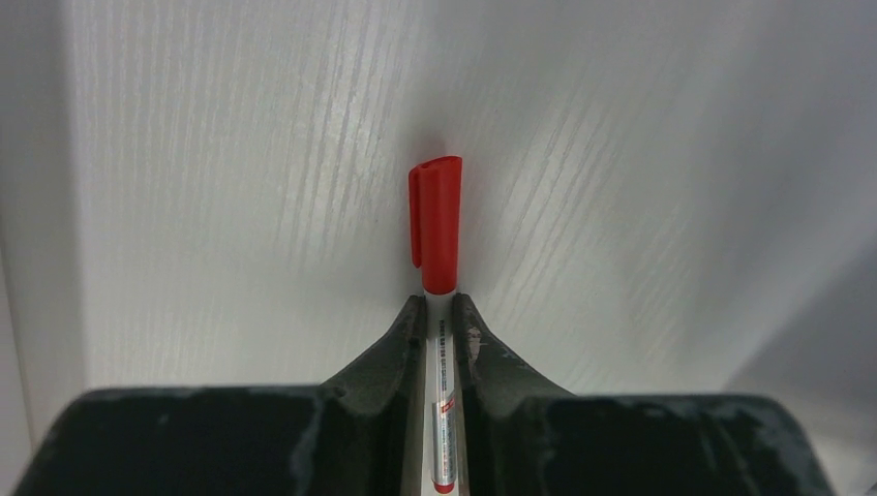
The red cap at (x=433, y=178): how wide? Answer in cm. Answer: Approx. 1.5 cm
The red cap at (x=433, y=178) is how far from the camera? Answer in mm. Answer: Approx. 123 mm
